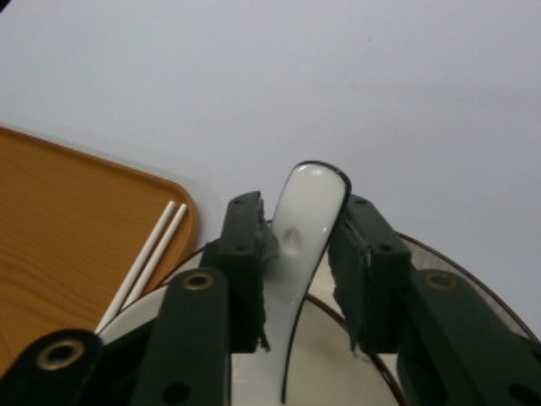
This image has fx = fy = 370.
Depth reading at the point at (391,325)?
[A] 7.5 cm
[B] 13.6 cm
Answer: [A] 7.5 cm
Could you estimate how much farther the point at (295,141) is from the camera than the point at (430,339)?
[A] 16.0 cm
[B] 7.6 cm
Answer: [A] 16.0 cm
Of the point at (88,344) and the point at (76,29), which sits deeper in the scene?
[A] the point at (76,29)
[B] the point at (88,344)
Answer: [A] the point at (76,29)
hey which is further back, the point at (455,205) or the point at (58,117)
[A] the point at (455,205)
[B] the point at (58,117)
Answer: [B] the point at (58,117)
